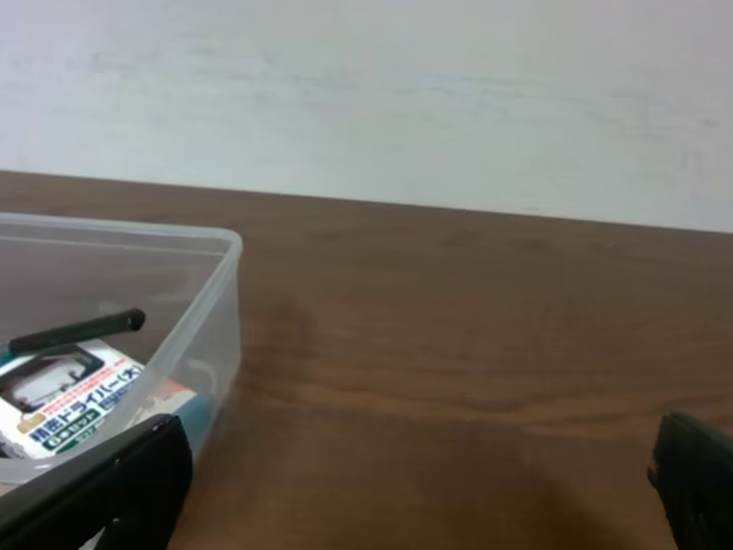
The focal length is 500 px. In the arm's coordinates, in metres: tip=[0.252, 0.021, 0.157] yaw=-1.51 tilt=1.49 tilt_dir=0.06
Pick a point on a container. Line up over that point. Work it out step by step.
Container: pixel (31, 274)
Where the gripper would land: below the image
Gap right in the image: about -0.258 m
Gap up in the image: about 0.222 m
Image right, in the arm's axes = (cos(yaw), sin(yaw)) = (cos(-1.51), sin(-1.51)) = (0.061, -0.998)
Image up, in the arm's axes = (-sin(yaw), cos(yaw)) = (0.998, 0.061)
Move = gap right * image right + gap up * image up = -0.258 * (0.061, -0.998) + 0.222 * (0.998, 0.061) = (0.206, 0.271) m
New position = tip + move = (0.252, 0.021) + (0.206, 0.271) = (0.458, 0.292) m
Length of the move = sqrt(0.206^2 + 0.271^2) = 0.340 m
Already lined up (within 0.02 m)? 0.340 >= 0.02, so no
